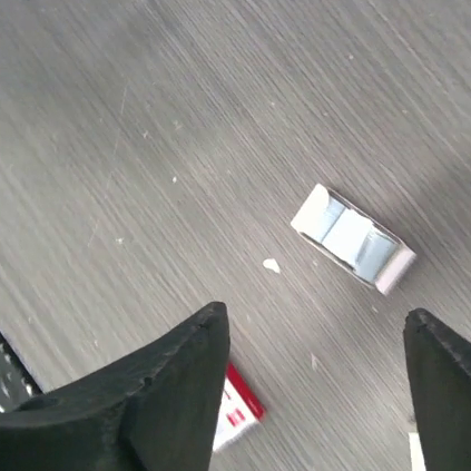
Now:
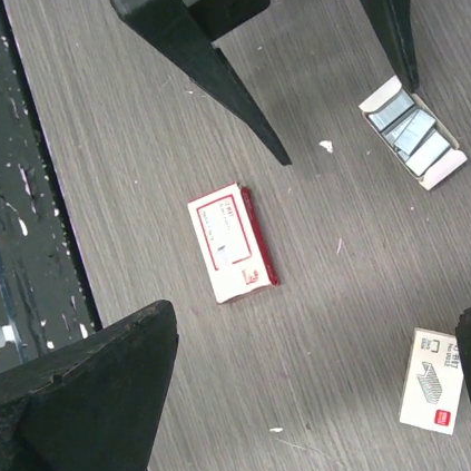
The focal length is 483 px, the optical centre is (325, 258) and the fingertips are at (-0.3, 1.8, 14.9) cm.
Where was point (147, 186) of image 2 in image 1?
[107, 343]
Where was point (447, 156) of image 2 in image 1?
[394, 254]
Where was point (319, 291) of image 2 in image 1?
[306, 409]
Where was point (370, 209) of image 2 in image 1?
[333, 320]
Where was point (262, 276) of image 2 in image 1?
[246, 414]
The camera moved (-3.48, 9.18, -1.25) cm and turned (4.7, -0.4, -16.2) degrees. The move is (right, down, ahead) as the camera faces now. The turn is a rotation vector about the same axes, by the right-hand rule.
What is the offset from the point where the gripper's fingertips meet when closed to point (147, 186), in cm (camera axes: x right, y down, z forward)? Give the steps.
Same point in image 1: (107, 343)
Lens distortion: small
Without the rotation = (107, 343) rotated by (-4.7, 0.4, 16.2) degrees = (88, 319)
Shift in y = 319 - 186 = 133 px
Pixels from centre = 319 - 258 = 61 px
Depth = (focal length × move down - pixels from centre × move ahead) / shift = (483 × 9.18 - 61 × (-1.25)) / 133 = (4433.94 - (-76.25)) / 133 = 4510.19 / 133 = 33.9 cm
Right of the camera = (x - centre x) × depth / focal length = (147 - 325) × 33.9 / 483 = -12.5 cm
Down from the camera = (y - centre y) × depth / focal length = (186 - 258) × 33.9 / 483 = -5.1 cm
Offset = (right, down, depth) - fingertips = (-12.5, -5.1, 33.9) - (-0.3, 1.8, 14.9) = (-12.2, -6.9, 19.0) cm
Between the fingers? no
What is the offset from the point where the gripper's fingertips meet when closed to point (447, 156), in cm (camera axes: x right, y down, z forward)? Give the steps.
Same point in image 1: (394, 254)
Lens distortion: small
Without the rotation = (394, 254) rotated by (-4.7, 0.4, 16.2) degrees = (390, 313)
Shift in y = 313 - 156 = 157 px
Pixels from centre = 313 - 258 = 55 px
Depth = (focal length × move down - pixels from centre × move ahead) / shift = (483 × 9.18 - 55 × (-1.25)) / 157 = (4433.94 - (-68.75)) / 157 = 4502.69 / 157 = 28.7 cm
Right of the camera = (x - centre x) × depth / focal length = (447 - 325) × 28.7 / 483 = 7.2 cm
Down from the camera = (y - centre y) × depth / focal length = (156 - 258) × 28.7 / 483 = -6.1 cm
Offset = (right, down, depth) - fingertips = (7.2, -6.1, 28.7) - (-0.3, 1.8, 14.9) = (7.5, -7.9, 13.8) cm
Between the fingers? no
